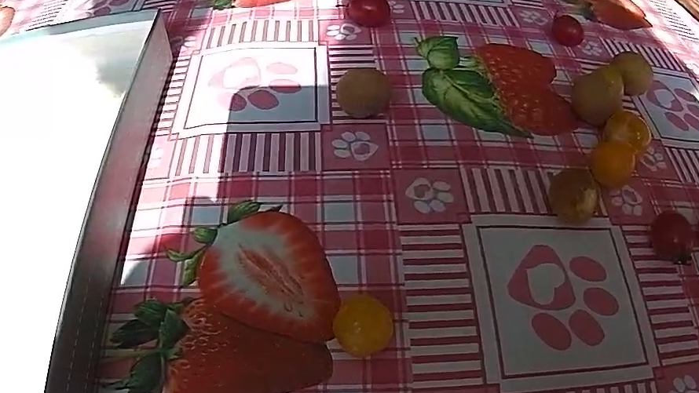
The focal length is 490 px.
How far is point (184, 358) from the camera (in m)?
0.163
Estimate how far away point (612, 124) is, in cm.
18.3
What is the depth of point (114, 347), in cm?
16.7
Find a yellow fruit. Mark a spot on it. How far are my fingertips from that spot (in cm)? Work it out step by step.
Where the fingertips would meet: pixel (293, 392), depth ≈ 13.1 cm
Yellow fruit: pixel (363, 325), depth ≈ 15.0 cm
Ahead = object depth - fingertip depth = 15.0 - 13.1 = 1.9 cm
Right of the fingertips ≈ 2.2 cm
Down from the fingertips ≈ -1.6 cm
Total distance = √(ahead² + right² + down²) = √(1.9² + 2.2² + (-1.6)²) = 3.3 cm
